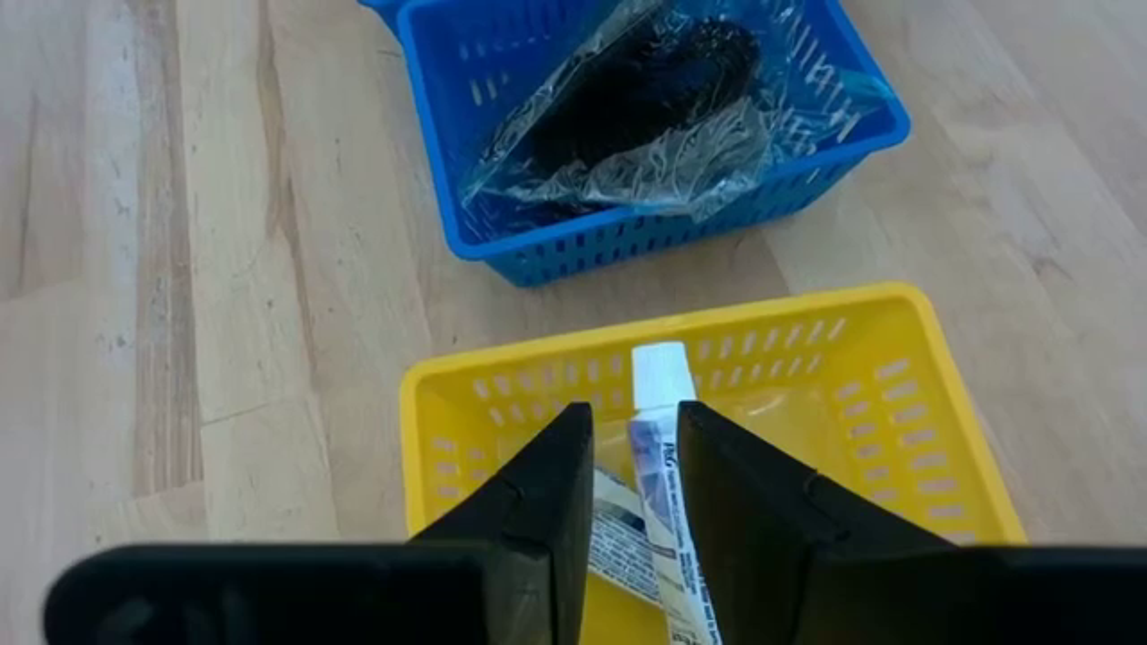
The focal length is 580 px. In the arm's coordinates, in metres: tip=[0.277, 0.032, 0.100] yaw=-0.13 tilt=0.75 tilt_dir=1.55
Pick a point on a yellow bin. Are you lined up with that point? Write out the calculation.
Yellow bin: at (719, 387)
Spot straight below the gripper: (634, 462)
Offset right in the image ≈ 0.030 m
Offset up in the image ≈ 0.032 m
Image right, in the arm's axes = (cos(yaw), sin(yaw)) = (cos(-0.13), sin(-0.13)) = (0.992, -0.130)
Image up, in the arm's axes = (-sin(yaw), cos(yaw)) = (0.130, 0.992)
Move = offset right · image right + offset up · image up = 0.030 · (0.992, -0.130) + 0.032 · (0.130, 0.992) = (0.034, 0.028) m
New position = tip + move = (0.277, 0.032) + (0.034, 0.028) = (0.311, 0.060) m
Length of the move = √(0.034² + 0.028²) = 0.044 m
Lined up (within 0.02 m)? 0.044 ≥ 0.02, so no
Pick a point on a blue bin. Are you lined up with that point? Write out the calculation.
Blue bin: at (638, 133)
Spot straight below the gripper: (634, 462)
Offset right in the image ≈ 0.006 m
Offset up in the image ≈ 0.104 m
Image right, in the arm's axes = (cos(yaw), sin(yaw)) = (cos(-0.13), sin(-0.13)) = (0.992, -0.130)
Image up, in the arm's axes = (-sin(yaw), cos(yaw)) = (0.130, 0.992)
Move = offset right · image right + offset up · image up = 0.006 · (0.992, -0.130) + 0.104 · (0.130, 0.992) = (0.019, 0.102) m
New position = tip + move = (0.277, 0.032) + (0.019, 0.102) = (0.296, 0.134) m
Length of the move = √(0.019² + 0.102²) = 0.104 m
Lined up (within 0.02 m)? 0.104 ≥ 0.02, so no
